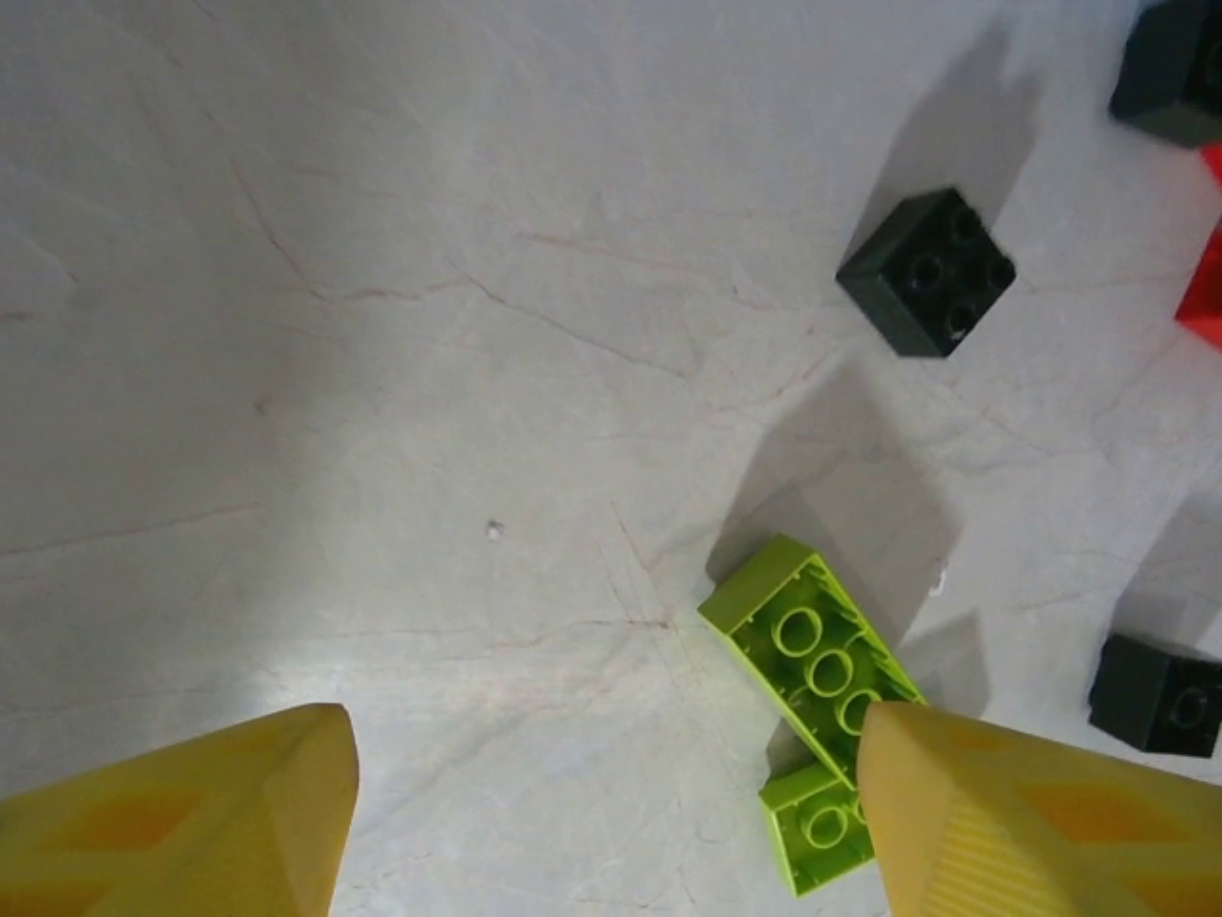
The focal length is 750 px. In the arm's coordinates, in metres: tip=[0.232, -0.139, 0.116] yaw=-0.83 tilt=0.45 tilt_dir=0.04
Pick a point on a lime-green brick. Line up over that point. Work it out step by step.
Lime-green brick: pixel (821, 839)
Where the gripper would land: (482, 559)
Error right in the image ≈ 0.093 m
Error up in the image ≈ -0.088 m
Image right, in the arm's axes = (cos(yaw), sin(yaw)) = (cos(-0.83), sin(-0.83)) = (0.675, -0.738)
Image up, in the arm's axes = (-sin(yaw), cos(yaw)) = (0.738, 0.675)
Move = error right × image right + error up × image up = 0.093 × (0.675, -0.738) + (-0.088) × (0.738, 0.675) = (-0.002, -0.128) m
Target = tip + move = (0.232, -0.139) + (-0.002, -0.128) = (0.230, -0.267) m
Distance to move = √((-0.002)² + (-0.128)²) = 0.128 m
Lined up before moving (within 0.02 m)? 0.128 ≥ 0.02, so no
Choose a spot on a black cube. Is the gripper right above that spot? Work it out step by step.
Black cube: pixel (930, 272)
Where the gripper would land: (482, 559)
Error right in the image ≈ 0.109 m
Error up in the image ≈ 0.071 m
Image right, in the arm's axes = (cos(yaw), sin(yaw)) = (cos(-0.83), sin(-0.83)) = (0.675, -0.738)
Image up, in the arm's axes = (-sin(yaw), cos(yaw)) = (0.738, 0.675)
Move = error right × image right + error up × image up = 0.109 × (0.675, -0.738) + 0.071 × (0.738, 0.675) = (0.126, -0.033) m
Target = tip + move = (0.232, -0.139) + (0.126, -0.033) = (0.358, -0.172) m
Distance to move = √(0.126² + (-0.033)²) = 0.130 m
Lined up (within 0.02 m)? 0.130 ≥ 0.02, so no
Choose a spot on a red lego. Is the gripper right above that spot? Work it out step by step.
Red lego: pixel (1198, 314)
Where the gripper would land: (482, 559)
Error right in the image ≈ 0.221 m
Error up in the image ≈ 0.064 m
Image right, in the arm's axes = (cos(yaw), sin(yaw)) = (cos(-0.83), sin(-0.83)) = (0.675, -0.738)
Image up, in the arm's axes = (-sin(yaw), cos(yaw)) = (0.738, 0.675)
Move = error right × image right + error up × image up = 0.221 × (0.675, -0.738) + 0.064 × (0.738, 0.675) = (0.196, -0.120) m
Target = tip + move = (0.232, -0.139) + (0.196, -0.120) = (0.428, -0.259) m
Distance to move = √(0.196² + (-0.120)²) = 0.230 m
Lined up (within 0.02 m)? 0.230 ≥ 0.02, so no
